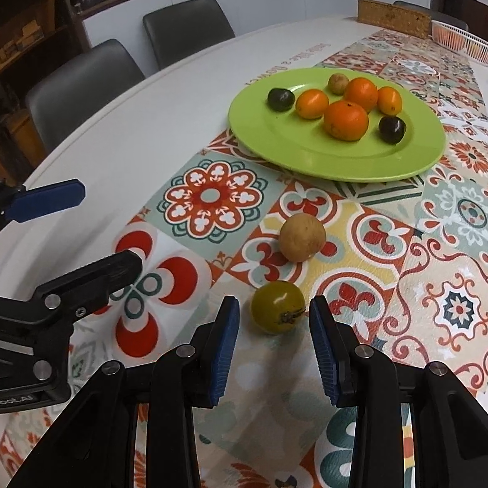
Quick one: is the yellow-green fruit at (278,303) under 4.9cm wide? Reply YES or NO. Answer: YES
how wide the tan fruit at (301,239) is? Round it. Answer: 3cm
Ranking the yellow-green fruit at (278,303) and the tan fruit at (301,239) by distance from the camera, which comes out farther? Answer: The tan fruit
